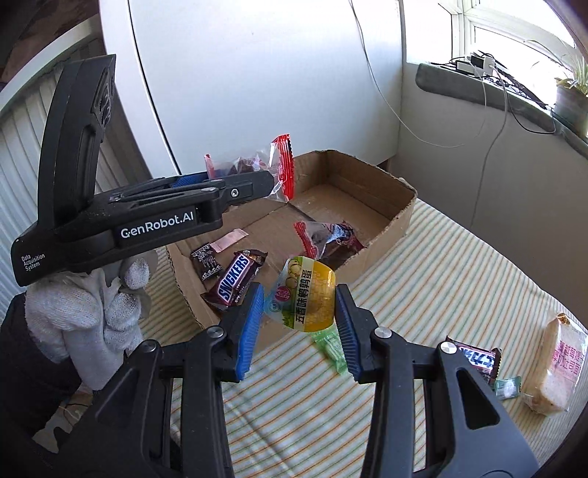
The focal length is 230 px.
(1) Is the point at (441, 91) nearer the camera than the dark snack bag located at (326, 237), or is it the reverse? Reply in plain English.
Solution: That's the dark snack bag located at (326, 237).
(2) Estimate how far from the lens the yellow-green quail egg packet located at (304, 298) is. In inches, please. A rough figure will do. Reply in plain English.
Solution: I'd say 4 inches.
(3) Say the depth of the box located at (400, 217). In inches, please. A rough figure will do. Reply in plain English.
Solution: Around 8 inches.
(4) Can you tell how far the green candy located at (332, 348) is from the camera? In inches, please. A rough figure will do. Reply in plain English.
Solution: I'd say 7 inches.
(5) Which is at less depth: the point at (230, 294) or the point at (240, 199)? Reply in plain English.
Solution: the point at (240, 199)
(6) What is the direct line distance between the green candy located at (332, 348) and the striped cloth located at (440, 276)? In inches, please. A rough figure will do. Reply in plain English.
Solution: Best guess: 6 inches.
(7) The point at (119, 135) or the striped cloth located at (440, 276): which one is nearer the camera? Reply in plain English.
Solution: The striped cloth located at (440, 276).
